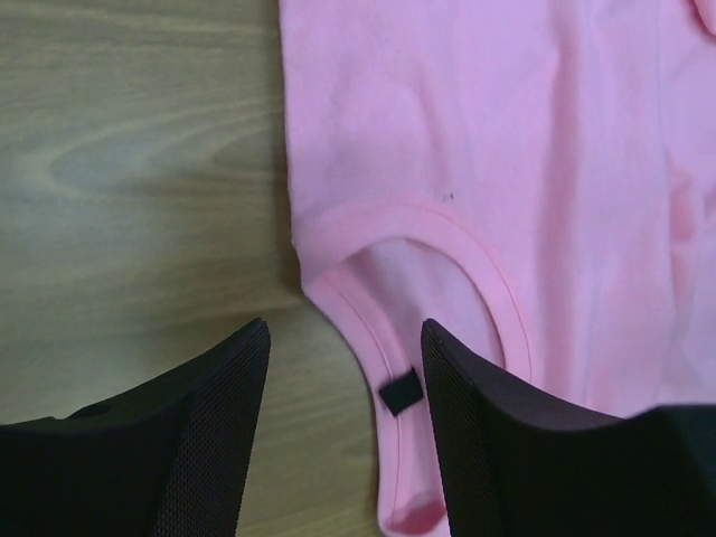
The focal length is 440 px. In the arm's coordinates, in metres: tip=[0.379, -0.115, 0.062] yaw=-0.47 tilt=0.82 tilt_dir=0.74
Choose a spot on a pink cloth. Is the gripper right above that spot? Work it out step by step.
Pink cloth: at (503, 161)
Spot straight below the gripper: (312, 298)
Offset right in the picture: about 0.098 m
Offset up in the picture: about 0.062 m
Picture right, in the arm's axes = (cos(yaw), sin(yaw)) = (cos(-0.47), sin(-0.47)) = (0.892, -0.453)
Picture up, in the arm's axes = (-sin(yaw), cos(yaw)) = (0.453, 0.892)
Move = offset right * picture right + offset up * picture up = 0.098 * (0.892, -0.453) + 0.062 * (0.453, 0.892) = (0.116, 0.011) m
Target = tip + move = (0.379, -0.115) + (0.116, 0.011) = (0.495, -0.104) m
Distance to move = sqrt(0.116^2 + 0.011^2) = 0.117 m
Lined up (within 0.02 m)? 0.117 >= 0.02, so no
